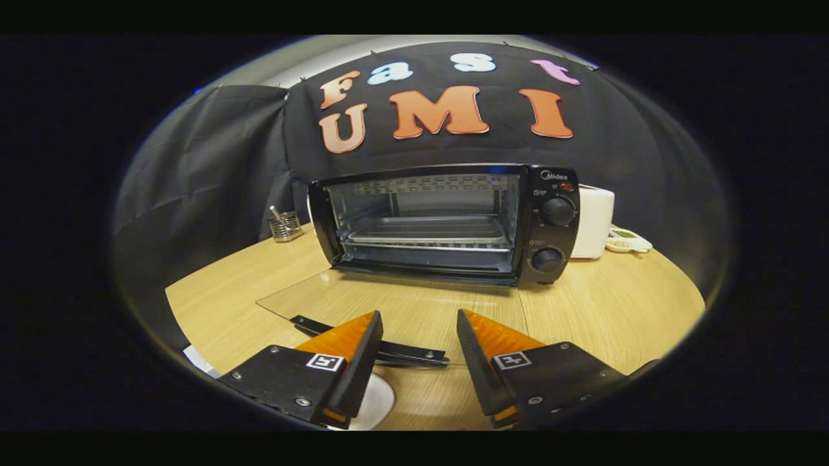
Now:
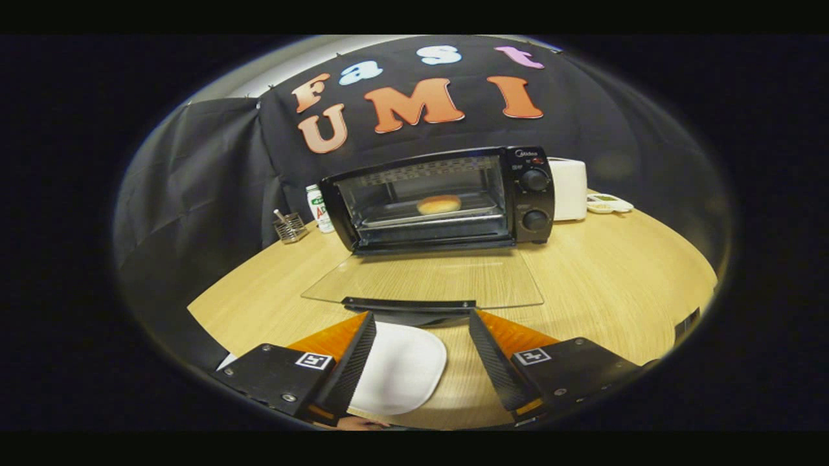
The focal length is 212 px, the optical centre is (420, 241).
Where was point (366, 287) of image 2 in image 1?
[336, 308]
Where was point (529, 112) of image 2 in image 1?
[559, 131]
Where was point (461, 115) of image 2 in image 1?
[485, 128]
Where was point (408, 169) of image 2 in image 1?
[412, 181]
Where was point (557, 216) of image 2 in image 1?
[573, 254]
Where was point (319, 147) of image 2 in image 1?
[335, 146]
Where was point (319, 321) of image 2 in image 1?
[279, 334]
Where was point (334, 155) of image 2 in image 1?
[348, 156]
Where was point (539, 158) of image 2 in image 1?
[569, 183]
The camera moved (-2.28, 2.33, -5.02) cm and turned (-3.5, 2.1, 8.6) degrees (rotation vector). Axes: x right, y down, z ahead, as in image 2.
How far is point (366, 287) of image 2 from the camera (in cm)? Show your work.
Match in image 1: (336, 308)
Lens distortion: too large to triangulate
Estimated depth ~ 29.5 cm
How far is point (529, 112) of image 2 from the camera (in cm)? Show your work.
Match in image 1: (559, 131)
Lens distortion: too large to triangulate
Estimated depth ~ 62.8 cm
